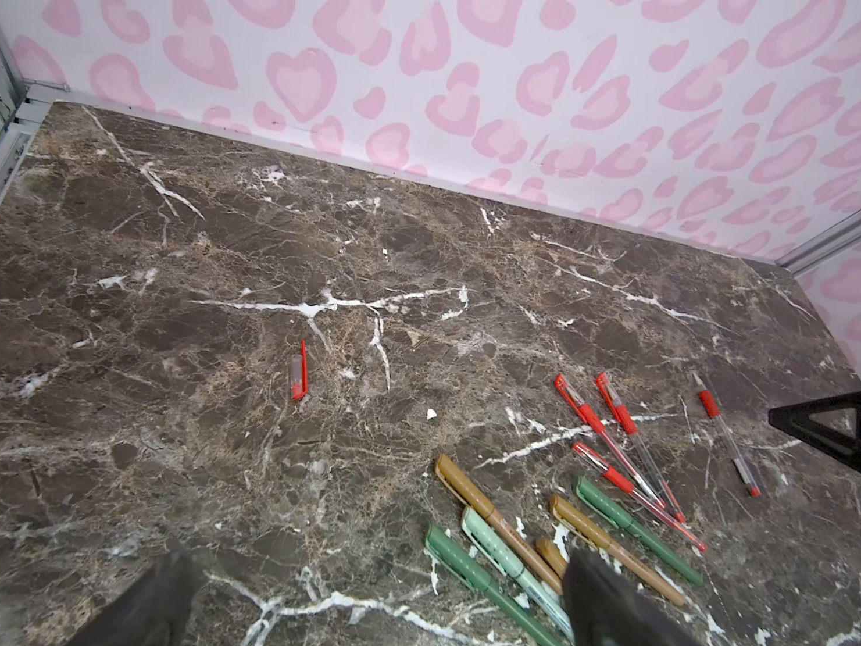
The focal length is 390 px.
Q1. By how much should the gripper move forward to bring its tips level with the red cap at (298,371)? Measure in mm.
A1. 223mm

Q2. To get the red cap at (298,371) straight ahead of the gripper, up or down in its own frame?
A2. down

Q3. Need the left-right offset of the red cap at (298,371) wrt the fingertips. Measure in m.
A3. left: 0.07m

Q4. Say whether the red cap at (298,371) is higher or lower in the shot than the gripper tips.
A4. higher

